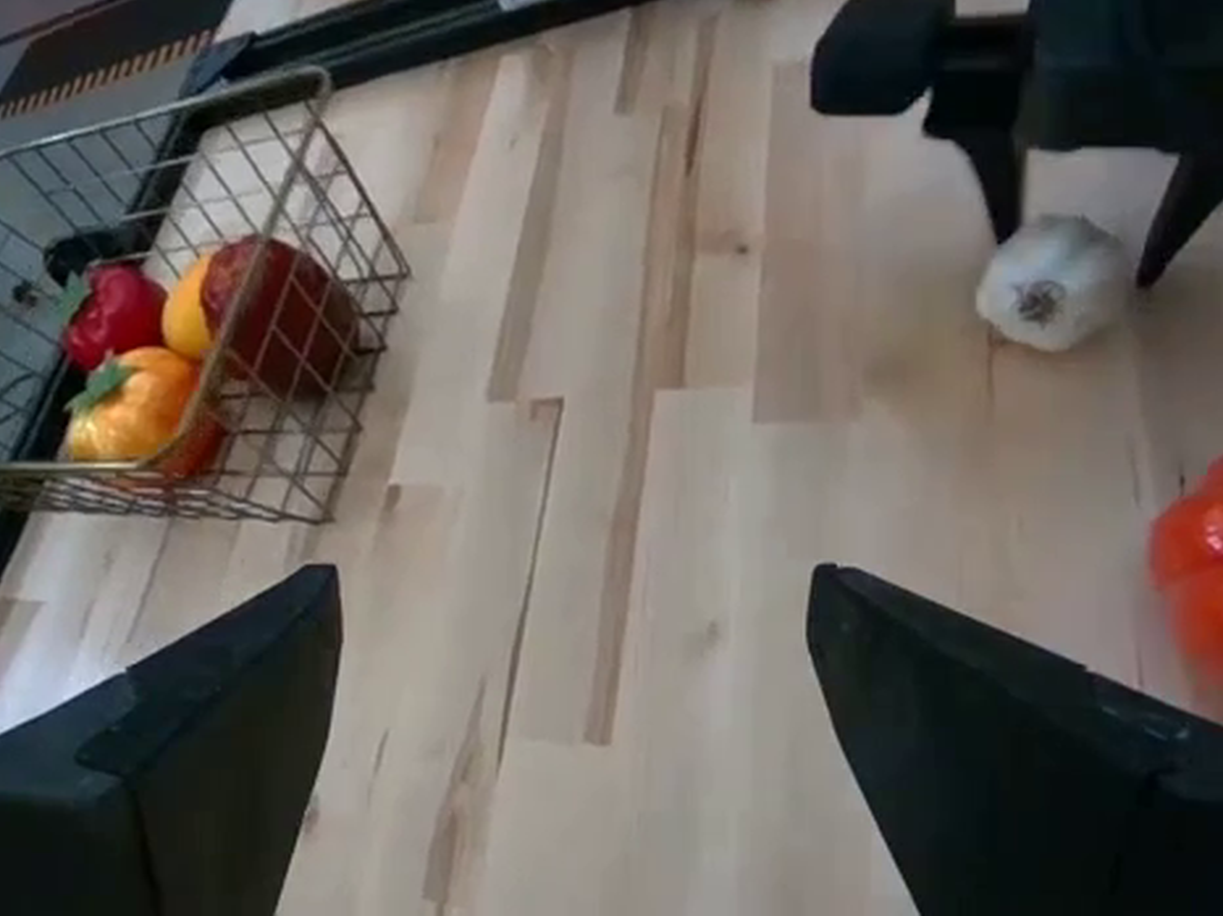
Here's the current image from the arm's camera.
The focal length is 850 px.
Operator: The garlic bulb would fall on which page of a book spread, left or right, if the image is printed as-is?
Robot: right
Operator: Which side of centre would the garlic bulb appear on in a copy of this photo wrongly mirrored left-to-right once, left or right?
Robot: left
